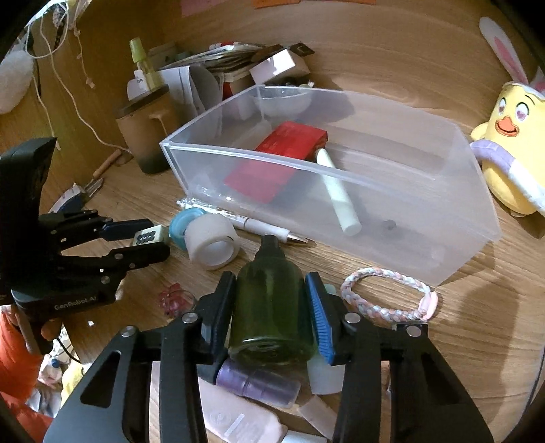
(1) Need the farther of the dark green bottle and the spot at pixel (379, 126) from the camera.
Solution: spot at pixel (379, 126)
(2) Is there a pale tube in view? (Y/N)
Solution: Y
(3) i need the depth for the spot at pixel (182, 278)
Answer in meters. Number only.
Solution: 0.161
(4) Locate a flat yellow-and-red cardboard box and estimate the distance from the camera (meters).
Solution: not visible
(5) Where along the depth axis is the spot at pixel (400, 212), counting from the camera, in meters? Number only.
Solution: 0.096
